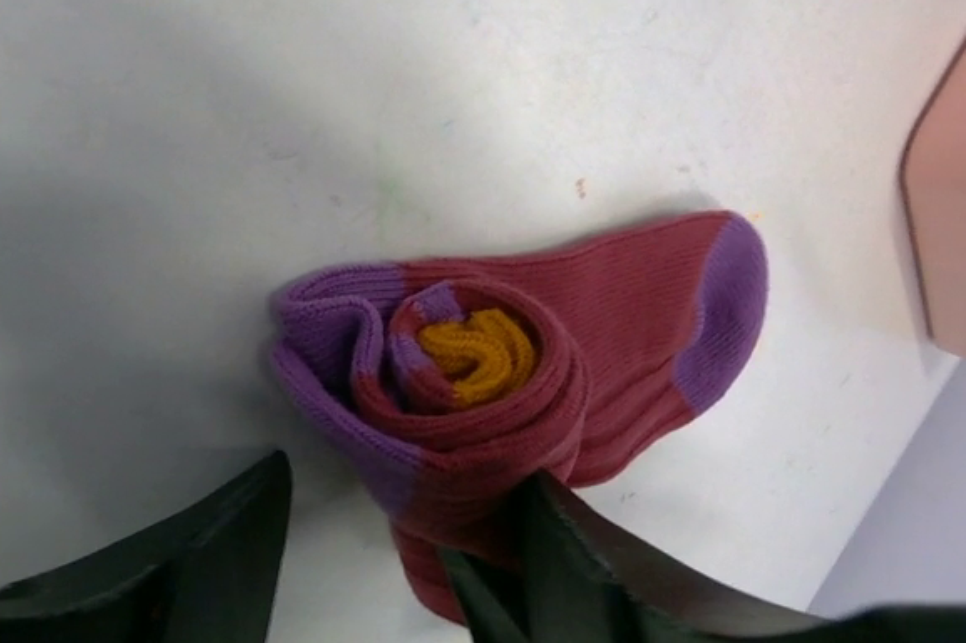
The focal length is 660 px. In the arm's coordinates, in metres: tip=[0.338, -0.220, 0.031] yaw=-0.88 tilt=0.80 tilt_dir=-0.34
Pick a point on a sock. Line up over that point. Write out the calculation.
Sock: pixel (461, 375)
Spot straight below the gripper: (401, 473)
Error right in the image ≈ 0.011 m
Error up in the image ≈ 0.024 m
Image right, in the arm's axes = (cos(yaw), sin(yaw)) = (cos(-0.88), sin(-0.88)) = (0.637, -0.771)
Image up, in the arm's axes = (-sin(yaw), cos(yaw)) = (0.771, 0.637)
Move = error right × image right + error up × image up = 0.011 × (0.637, -0.771) + 0.024 × (0.771, 0.637) = (0.026, 0.007) m
New position = tip + move = (0.338, -0.220) + (0.026, 0.007) = (0.364, -0.213) m
Distance to move = √(0.026² + 0.007²) = 0.027 m
Lined up to begin with (within 0.02 m)? 0.027 ≥ 0.02, so no
